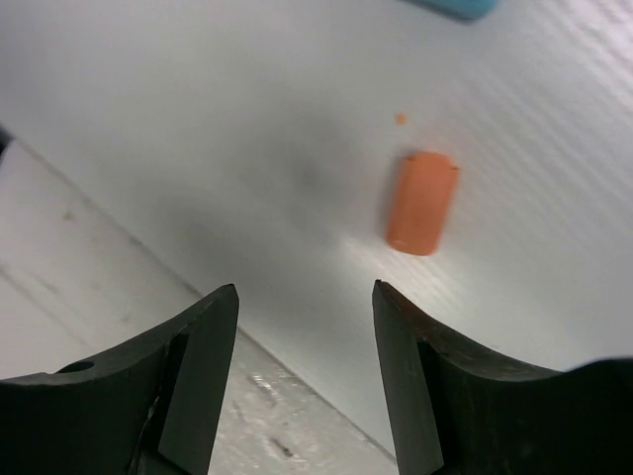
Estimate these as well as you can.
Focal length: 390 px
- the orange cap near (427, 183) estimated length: 43 mm
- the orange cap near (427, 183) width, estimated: 22 mm
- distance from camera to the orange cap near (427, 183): 158 mm
